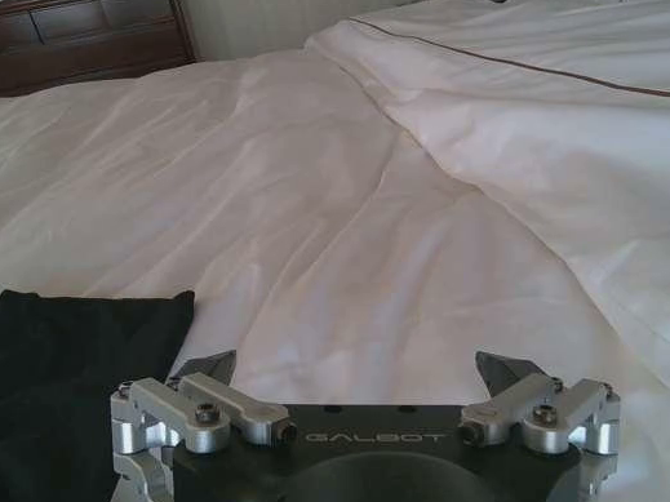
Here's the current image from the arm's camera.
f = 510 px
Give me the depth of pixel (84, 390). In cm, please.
33 centimeters.
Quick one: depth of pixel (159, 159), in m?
0.72 meters.
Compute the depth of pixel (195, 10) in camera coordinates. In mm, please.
3141 millimeters.
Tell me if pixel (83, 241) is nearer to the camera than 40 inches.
Yep.
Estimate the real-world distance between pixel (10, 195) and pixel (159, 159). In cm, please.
20 centimeters.
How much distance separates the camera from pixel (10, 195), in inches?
27 inches.
